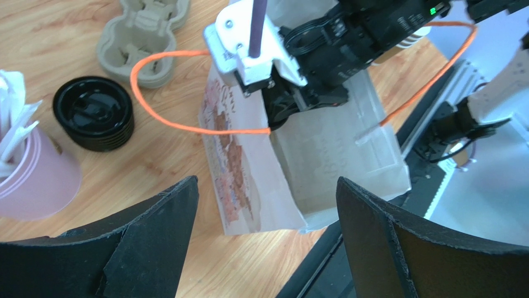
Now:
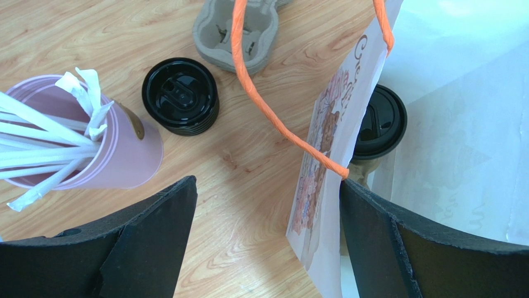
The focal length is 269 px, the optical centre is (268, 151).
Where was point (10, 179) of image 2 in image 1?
out of view
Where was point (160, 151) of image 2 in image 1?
[78, 172]
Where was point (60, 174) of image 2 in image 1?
out of view
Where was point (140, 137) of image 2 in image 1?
[59, 152]
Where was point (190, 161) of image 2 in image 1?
[113, 176]
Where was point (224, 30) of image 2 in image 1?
[126, 53]
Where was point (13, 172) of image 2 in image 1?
out of view
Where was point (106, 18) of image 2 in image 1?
out of view
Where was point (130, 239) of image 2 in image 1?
on the gripper
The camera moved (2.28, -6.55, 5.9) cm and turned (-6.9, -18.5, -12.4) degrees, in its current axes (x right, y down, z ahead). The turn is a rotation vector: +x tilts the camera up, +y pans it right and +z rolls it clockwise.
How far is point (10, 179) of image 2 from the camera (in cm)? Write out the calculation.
Same point in image 1: out of view, so can't triangulate
Depth ≈ 23.1 cm
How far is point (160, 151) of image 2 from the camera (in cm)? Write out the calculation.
Same point in image 1: (78, 172)
Lens distortion: small
With the camera's turn undone = (78, 172) rotated by (6.9, 18.5, 12.4) degrees = (189, 112)
Shift in y = 112 - 151 = -39 px
Pixels from centre = 112 - 151 = -39 px
Depth = (focal length × move down - pixels from centre × move ahead) / shift = (269 × (-6.55) - (-39) × 5.9) / (-39) = (-1761.95 - (-230.1)) / (-39) = -1531.85 / (-39) = 39.3 cm
